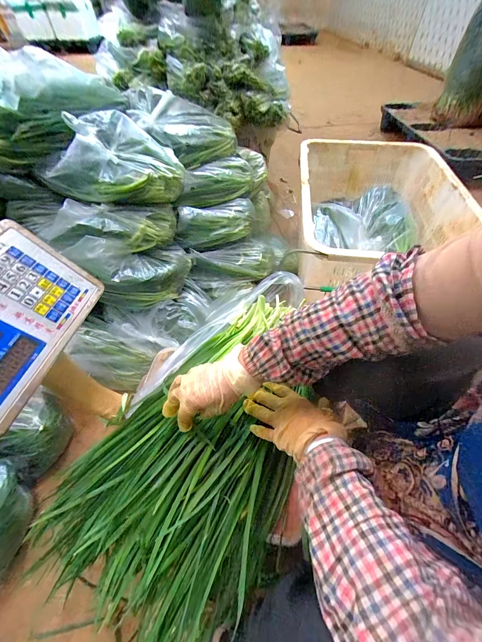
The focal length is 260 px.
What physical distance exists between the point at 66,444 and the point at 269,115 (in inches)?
50.05

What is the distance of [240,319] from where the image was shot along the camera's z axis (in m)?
0.585

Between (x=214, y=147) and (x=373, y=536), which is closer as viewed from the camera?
(x=373, y=536)

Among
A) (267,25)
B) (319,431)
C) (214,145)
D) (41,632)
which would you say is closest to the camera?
(319,431)

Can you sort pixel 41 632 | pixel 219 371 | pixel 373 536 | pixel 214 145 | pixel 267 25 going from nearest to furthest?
pixel 373 536, pixel 219 371, pixel 41 632, pixel 214 145, pixel 267 25

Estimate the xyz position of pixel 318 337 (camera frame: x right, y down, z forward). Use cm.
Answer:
(8.7, 1.8, 29.4)

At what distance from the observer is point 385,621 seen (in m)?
0.183

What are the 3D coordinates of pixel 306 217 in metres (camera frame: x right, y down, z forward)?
(0.171, -0.270, 0.683)

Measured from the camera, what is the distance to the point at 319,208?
89.2 centimetres

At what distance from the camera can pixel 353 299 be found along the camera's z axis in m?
0.279

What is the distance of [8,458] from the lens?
0.558m

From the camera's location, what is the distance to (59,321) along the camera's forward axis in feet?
1.189

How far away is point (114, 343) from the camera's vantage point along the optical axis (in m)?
0.682

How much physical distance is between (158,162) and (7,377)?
610 mm

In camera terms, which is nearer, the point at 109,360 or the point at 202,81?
the point at 109,360

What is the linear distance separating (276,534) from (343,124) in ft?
7.756

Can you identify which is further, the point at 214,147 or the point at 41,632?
the point at 214,147

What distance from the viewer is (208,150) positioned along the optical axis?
0.850 metres

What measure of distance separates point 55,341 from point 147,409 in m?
0.189

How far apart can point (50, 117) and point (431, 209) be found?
108.8cm

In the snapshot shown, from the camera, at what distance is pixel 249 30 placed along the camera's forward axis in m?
0.949

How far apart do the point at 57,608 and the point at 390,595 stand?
66.7 centimetres

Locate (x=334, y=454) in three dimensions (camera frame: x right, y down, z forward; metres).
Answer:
(0.100, 0.143, 0.280)
